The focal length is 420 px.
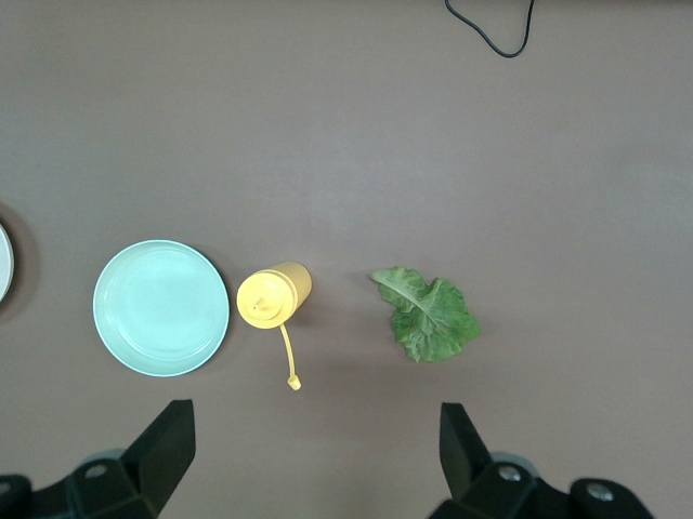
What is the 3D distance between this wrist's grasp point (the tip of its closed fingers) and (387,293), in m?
0.444

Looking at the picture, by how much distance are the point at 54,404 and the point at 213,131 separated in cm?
48.3

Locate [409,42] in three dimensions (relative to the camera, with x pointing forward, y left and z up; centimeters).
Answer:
(59.2, -8.6, 31.1)

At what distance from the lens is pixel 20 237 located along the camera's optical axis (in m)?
0.623

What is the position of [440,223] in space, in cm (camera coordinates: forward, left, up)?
(60.5, -13.1, 5.5)

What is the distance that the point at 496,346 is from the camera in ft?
2.007

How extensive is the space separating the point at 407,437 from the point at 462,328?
7.30 inches

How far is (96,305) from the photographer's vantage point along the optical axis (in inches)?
23.58

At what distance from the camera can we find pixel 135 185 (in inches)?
24.15

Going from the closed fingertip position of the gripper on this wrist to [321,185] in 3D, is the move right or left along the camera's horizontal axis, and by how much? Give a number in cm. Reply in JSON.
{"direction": "left", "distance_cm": 3.0}

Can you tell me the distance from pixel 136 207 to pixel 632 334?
2.461 ft

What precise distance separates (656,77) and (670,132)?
0.262 ft

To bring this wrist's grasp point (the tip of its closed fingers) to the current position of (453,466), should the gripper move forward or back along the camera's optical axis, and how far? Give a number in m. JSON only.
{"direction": "back", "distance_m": 0.034}

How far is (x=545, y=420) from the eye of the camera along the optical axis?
2.017 feet

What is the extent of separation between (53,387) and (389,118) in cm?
64.7

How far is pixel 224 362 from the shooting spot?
624 mm

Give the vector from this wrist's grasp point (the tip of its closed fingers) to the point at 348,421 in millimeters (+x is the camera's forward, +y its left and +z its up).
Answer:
(460, -9, -179)

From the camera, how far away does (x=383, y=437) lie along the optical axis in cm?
62.3

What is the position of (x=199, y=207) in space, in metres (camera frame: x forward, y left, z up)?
(0.612, 0.219, 0.080)

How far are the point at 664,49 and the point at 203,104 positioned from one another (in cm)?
65.7

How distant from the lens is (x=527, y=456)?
2.029ft

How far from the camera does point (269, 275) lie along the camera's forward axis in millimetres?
452
